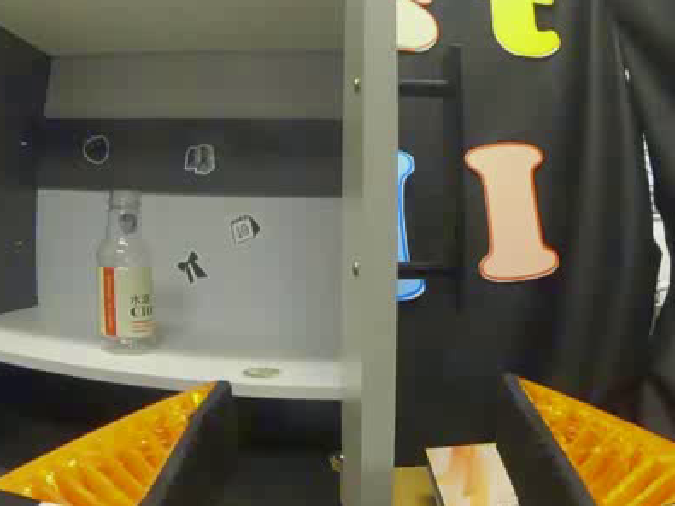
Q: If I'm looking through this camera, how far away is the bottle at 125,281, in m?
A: 0.51 m, roughly.
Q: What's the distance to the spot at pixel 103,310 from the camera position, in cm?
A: Its depth is about 52 cm.
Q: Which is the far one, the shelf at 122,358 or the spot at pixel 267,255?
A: The spot at pixel 267,255 sits farther back.
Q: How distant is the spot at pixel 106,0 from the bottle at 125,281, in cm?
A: The distance is about 34 cm.
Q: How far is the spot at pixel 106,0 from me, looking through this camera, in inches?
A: I'd say 19 in.
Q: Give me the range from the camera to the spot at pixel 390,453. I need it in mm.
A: It's roughly 216 mm from the lens.
